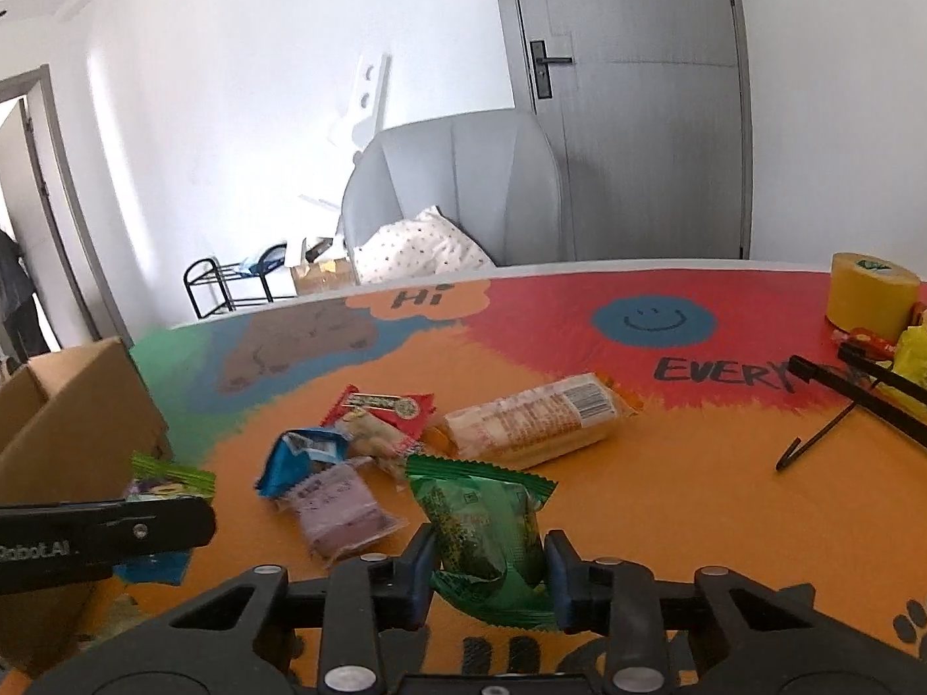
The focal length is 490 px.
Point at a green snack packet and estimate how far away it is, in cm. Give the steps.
Position in the image: (482, 509)
Endpoints: (479, 619), (481, 463)
Apparent size = √((481 − 479)² + (619 − 463)²) = 156 px
True size ≈ 4.4 cm
Distance = focal length × true size ÷ apparent size = 490 × 4.4 ÷ 156 = 13.8 cm
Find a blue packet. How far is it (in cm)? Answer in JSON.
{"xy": [300, 453], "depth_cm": 25.0}
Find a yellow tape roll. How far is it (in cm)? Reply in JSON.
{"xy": [870, 293], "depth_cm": 27.9}
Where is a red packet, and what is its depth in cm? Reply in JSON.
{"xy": [402, 411], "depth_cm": 28.0}
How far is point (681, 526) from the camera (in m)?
0.21
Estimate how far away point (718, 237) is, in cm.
174.8
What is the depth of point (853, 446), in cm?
22.0
